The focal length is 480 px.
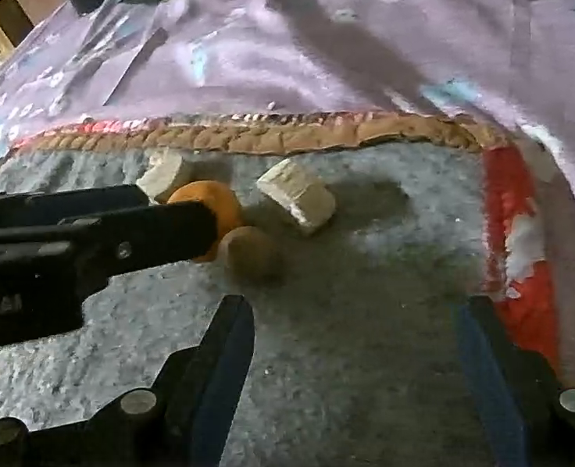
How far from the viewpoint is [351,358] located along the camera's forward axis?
0.479 feet

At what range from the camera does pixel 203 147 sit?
23.4cm

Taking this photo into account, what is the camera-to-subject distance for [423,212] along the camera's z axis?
0.162m

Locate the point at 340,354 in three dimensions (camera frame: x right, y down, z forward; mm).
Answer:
(16, 39, 149)

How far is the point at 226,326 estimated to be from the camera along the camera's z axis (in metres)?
0.109

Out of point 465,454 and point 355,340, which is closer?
point 465,454

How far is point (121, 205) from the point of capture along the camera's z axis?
7.58 inches

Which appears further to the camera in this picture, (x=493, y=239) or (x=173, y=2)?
(x=173, y=2)

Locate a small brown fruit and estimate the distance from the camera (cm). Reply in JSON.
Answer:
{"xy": [253, 251], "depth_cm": 17.6}

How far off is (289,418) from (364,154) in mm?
103

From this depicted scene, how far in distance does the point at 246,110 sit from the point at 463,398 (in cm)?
17.7

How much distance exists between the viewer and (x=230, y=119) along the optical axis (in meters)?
0.239

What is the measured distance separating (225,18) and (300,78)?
0.505 ft

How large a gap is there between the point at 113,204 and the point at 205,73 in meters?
0.133

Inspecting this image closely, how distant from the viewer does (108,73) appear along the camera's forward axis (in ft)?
1.221

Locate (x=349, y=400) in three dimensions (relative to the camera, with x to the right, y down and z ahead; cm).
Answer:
(1.8, 5.1, 13.8)

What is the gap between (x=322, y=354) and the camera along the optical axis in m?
0.151

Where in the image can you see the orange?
[215, 201]

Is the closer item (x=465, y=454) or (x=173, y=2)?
(x=465, y=454)
